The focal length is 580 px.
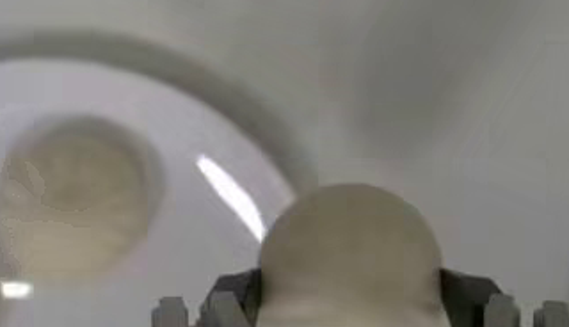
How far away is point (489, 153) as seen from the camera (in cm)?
43.2

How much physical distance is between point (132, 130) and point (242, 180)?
75 millimetres

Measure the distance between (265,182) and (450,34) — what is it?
179 mm

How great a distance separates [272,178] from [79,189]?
0.121m

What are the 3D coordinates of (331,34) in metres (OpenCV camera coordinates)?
(0.034, -0.091, 0.407)

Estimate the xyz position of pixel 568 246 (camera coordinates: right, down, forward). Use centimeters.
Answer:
(22.2, 6.4, 44.0)

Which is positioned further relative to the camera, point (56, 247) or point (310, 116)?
point (310, 116)

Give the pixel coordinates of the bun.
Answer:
[349, 258]

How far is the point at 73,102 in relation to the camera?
13.47 inches

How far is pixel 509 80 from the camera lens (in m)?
0.437

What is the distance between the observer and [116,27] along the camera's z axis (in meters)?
0.375

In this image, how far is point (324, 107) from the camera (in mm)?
405

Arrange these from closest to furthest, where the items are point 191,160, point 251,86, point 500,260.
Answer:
point 191,160 < point 251,86 < point 500,260

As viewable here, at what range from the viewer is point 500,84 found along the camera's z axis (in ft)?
1.427

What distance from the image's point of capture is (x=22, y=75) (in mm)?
348

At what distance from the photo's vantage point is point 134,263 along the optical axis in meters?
0.371

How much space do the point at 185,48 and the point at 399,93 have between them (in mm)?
153

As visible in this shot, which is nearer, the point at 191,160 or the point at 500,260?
the point at 191,160
